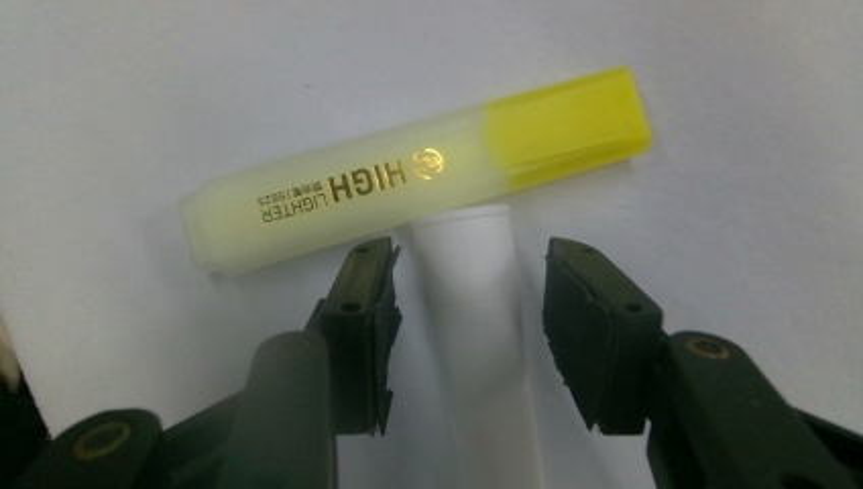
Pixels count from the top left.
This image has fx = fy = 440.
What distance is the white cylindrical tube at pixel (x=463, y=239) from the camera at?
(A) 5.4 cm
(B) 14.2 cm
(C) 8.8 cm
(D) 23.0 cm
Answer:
(C)
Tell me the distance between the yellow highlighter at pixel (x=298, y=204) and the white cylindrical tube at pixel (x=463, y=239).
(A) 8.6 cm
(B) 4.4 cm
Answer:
(B)
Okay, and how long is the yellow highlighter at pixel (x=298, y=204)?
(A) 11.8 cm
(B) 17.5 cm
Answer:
(A)
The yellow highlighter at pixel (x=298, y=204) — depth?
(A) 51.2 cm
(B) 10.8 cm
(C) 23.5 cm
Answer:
(B)
